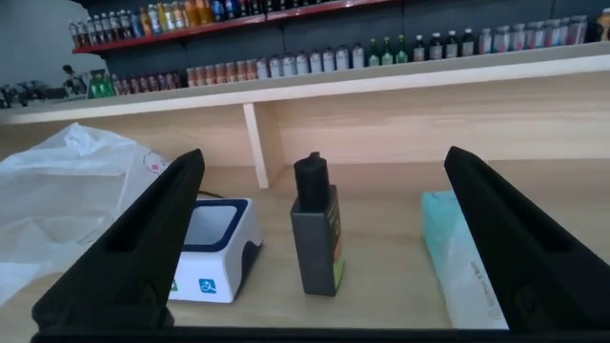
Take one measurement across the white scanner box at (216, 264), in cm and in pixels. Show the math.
Physical size ≈ 12.3 cm
Opposite edges: (206, 302), (236, 198)
Size in the image = sqrt((236 - 206)^2 + (302 - 198)^2) = 108 px
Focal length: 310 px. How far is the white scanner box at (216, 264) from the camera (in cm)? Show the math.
Distance = focal length * physical size / size in the image = 310 * 12.3 / 108 = 35.3 cm
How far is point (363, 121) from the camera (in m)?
0.552
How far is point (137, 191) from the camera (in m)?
0.504
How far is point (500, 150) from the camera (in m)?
0.514
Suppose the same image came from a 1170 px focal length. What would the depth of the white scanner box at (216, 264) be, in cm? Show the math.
Distance = focal length * physical size / size in the image = 1170 * 12.3 / 108 = 133.2 cm
